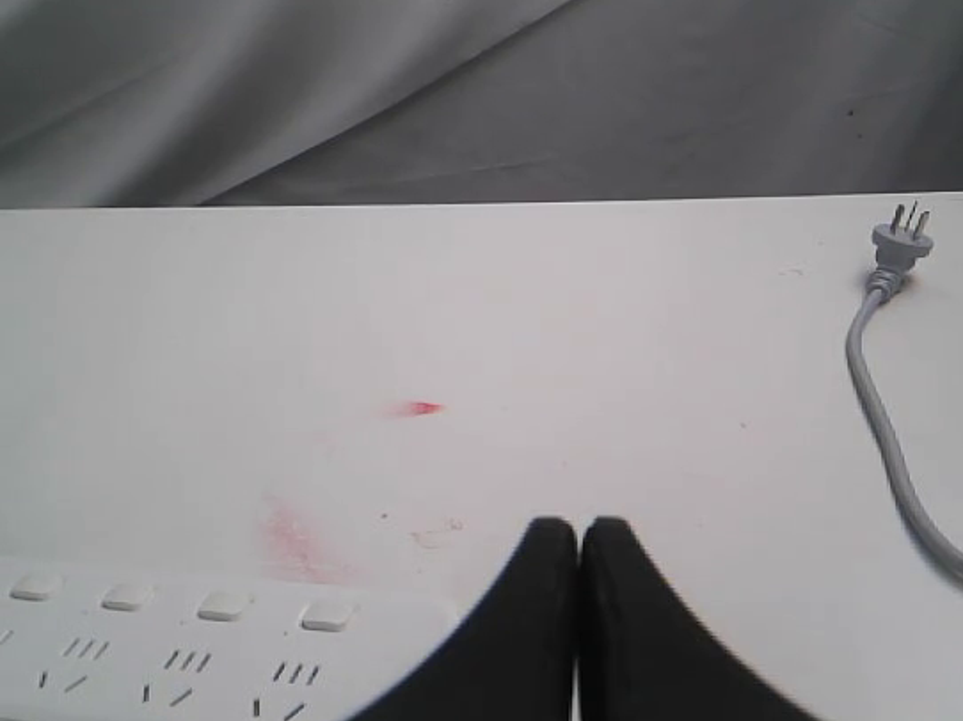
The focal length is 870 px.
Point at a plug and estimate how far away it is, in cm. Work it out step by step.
Position in the image: (901, 244)
Edge pixels: (869, 280), (926, 210)
Size in pixels = √((926 − 869)² + (280 − 210)²) = 90 px
True size ≈ 5.6 cm
Distance from the camera = focal length × true size / size in pixels = 870 × 5.6 / 90 = 54.1 cm
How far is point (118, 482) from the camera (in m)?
0.44
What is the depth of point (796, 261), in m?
0.57
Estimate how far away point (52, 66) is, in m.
1.27
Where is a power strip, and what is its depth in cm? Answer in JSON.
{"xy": [191, 679], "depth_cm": 30.5}
